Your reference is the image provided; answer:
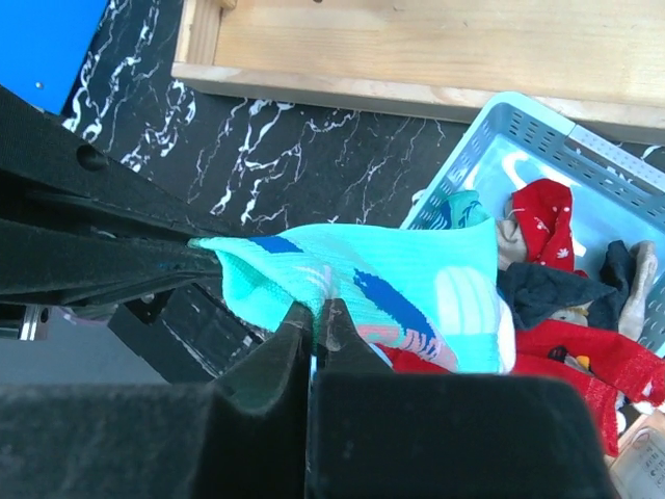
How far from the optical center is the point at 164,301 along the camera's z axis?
561mm

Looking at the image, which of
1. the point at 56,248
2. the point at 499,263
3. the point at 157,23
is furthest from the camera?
the point at 157,23

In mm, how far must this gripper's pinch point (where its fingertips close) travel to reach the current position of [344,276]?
29

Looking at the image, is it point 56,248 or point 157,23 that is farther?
point 157,23

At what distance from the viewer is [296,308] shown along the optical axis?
130 mm

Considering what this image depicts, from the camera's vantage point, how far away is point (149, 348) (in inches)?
22.38

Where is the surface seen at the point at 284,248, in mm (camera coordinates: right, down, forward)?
(-18, 0, 172)

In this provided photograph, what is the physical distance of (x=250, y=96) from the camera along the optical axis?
19.87 inches

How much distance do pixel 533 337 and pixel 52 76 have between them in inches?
25.18

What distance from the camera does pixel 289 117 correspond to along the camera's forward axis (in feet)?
1.645

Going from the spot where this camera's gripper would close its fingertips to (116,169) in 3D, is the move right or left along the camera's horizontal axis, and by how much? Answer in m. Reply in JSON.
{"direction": "left", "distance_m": 0.066}

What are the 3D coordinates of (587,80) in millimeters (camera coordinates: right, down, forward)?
(229, -151, 397)

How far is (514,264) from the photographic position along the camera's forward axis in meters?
0.375

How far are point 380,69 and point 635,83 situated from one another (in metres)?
0.231

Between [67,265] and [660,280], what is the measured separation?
0.436 meters

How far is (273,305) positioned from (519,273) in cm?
26.1

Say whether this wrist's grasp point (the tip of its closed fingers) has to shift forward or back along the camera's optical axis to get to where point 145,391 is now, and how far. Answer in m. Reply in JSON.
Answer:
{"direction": "back", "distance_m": 0.116}

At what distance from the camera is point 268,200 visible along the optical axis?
0.511 m

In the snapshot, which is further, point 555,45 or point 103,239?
point 555,45

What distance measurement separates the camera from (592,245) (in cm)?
39.4

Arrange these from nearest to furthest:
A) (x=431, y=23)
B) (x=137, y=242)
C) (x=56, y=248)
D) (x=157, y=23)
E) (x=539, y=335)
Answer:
(x=56, y=248)
(x=137, y=242)
(x=539, y=335)
(x=431, y=23)
(x=157, y=23)

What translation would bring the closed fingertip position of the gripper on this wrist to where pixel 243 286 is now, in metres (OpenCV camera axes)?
(-0.029, -0.005, 0.022)

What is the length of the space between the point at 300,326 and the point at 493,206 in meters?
0.359

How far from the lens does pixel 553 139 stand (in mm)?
356

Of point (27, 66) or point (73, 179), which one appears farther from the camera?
point (27, 66)

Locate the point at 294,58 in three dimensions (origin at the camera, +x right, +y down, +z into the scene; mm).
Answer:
(-41, -207, 492)

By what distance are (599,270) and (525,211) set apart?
0.086m
